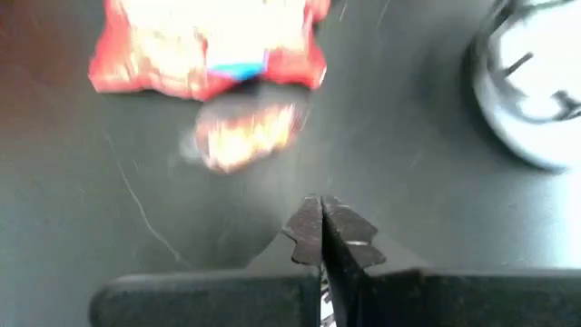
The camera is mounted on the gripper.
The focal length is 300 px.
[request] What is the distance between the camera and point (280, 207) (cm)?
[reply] Roughly 16.9 centimetres from the viewpoint.
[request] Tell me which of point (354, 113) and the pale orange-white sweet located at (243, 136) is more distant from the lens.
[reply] Point (354, 113).
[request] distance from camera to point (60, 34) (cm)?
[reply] Approximately 16.3 centimetres.
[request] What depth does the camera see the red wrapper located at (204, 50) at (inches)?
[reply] 6.5 inches from the camera.
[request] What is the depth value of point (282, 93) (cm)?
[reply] The depth is 18.3 centimetres.
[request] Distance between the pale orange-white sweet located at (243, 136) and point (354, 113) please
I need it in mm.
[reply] I'd say 76 millimetres.
